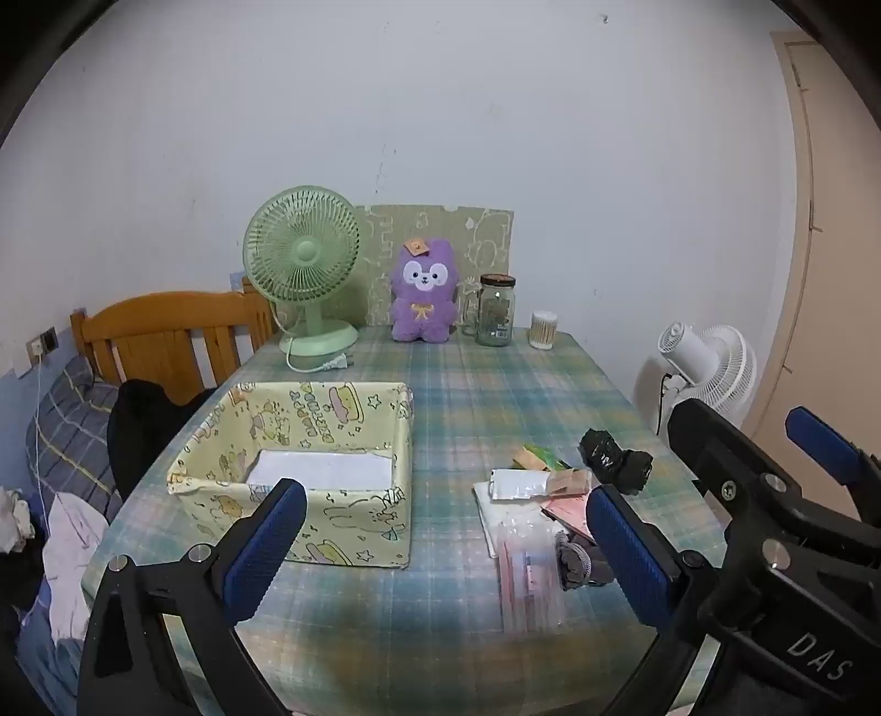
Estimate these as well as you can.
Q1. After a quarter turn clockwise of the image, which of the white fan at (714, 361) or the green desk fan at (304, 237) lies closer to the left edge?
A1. The white fan

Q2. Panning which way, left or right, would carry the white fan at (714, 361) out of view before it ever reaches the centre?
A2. Left

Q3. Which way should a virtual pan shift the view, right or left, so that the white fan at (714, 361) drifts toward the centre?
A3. Right

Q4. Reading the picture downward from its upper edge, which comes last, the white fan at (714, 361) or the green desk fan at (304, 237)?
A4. The white fan

